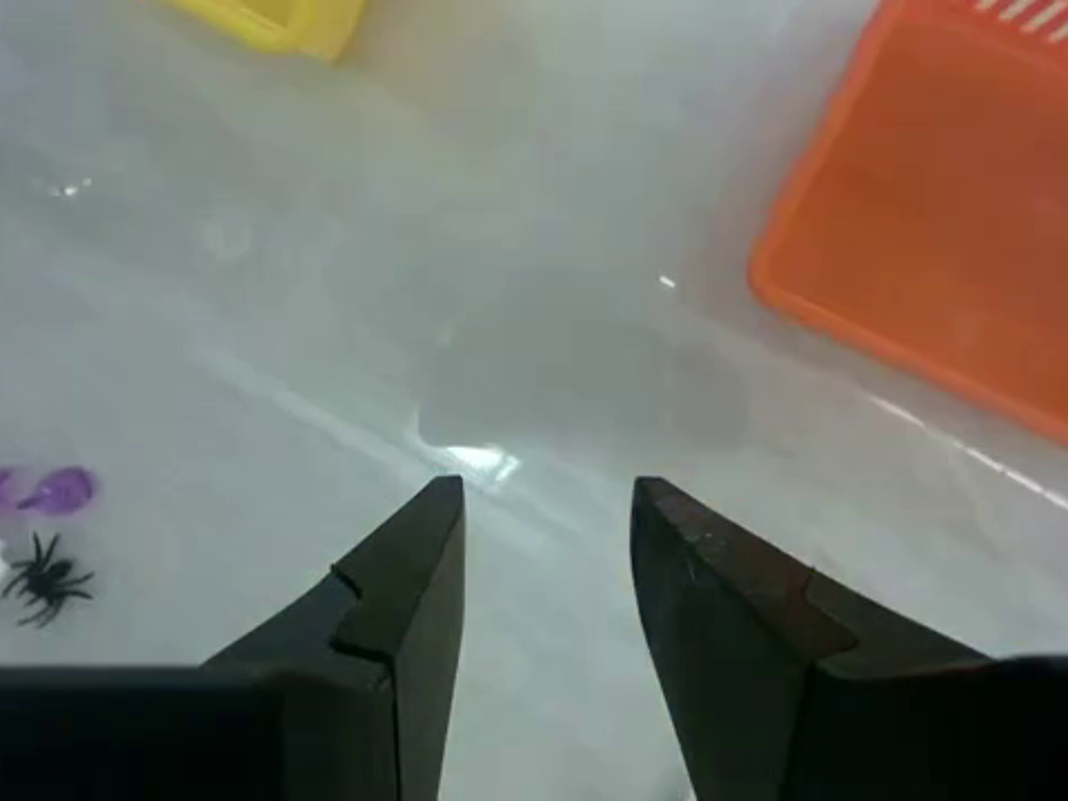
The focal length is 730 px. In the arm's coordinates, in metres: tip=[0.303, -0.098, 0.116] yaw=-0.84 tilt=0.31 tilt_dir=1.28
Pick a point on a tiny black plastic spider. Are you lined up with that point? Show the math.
Tiny black plastic spider: at (43, 577)
Where the gripper would land: (596, 419)
Error right in the picture ≈ -0.189 m
Error up in the picture ≈ -0.058 m
Picture right, in the arm's axes = (cos(yaw), sin(yaw)) = (cos(-0.84), sin(-0.84)) = (0.667, -0.745)
Picture up, in the arm's axes = (-sin(yaw), cos(yaw)) = (0.745, 0.667)
Move = error right × picture right + error up × picture up = -0.189 × (0.667, -0.745) + (-0.058) × (0.745, 0.667) = (-0.169, 0.102) m
Goal = tip + move = (0.303, -0.098) + (-0.169, 0.102) = (0.134, 0.004) m
Distance to move = √((-0.169)² + 0.102²) = 0.197 m
Lined up (within 0.02 m)? 0.197 ≥ 0.02, so no
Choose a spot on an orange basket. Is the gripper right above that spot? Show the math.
Orange basket: at (986, 241)
Where the gripper would land: (596, 419)
Error right in the picture ≈ 0.112 m
Error up in the picture ≈ 0.055 m
Picture right, in the arm's axes = (cos(yaw), sin(yaw)) = (cos(-0.84), sin(-0.84)) = (0.667, -0.745)
Picture up, in the arm's axes = (-sin(yaw), cos(yaw)) = (0.745, 0.667)
Move = error right × picture right + error up × picture up = 0.112 × (0.667, -0.745) + 0.055 × (0.745, 0.667) = (0.116, -0.047) m
Goal = tip + move = (0.303, -0.098) + (0.116, -0.047) = (0.419, -0.145) m
Distance to move = √(0.116² + (-0.047)²) = 0.125 m
Lined up (within 0.02 m)? 0.125 ≥ 0.02, so no
